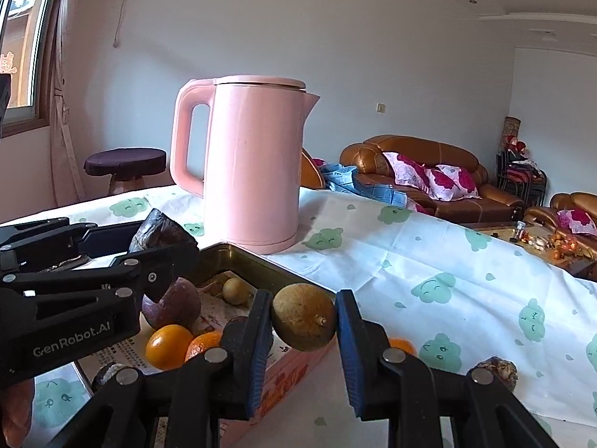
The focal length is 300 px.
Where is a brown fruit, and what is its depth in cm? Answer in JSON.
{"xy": [304, 317], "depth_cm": 10.4}
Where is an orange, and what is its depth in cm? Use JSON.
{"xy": [167, 345], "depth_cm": 18.0}
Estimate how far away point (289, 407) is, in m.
0.179
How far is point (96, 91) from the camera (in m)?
1.796
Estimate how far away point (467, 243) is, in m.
0.369
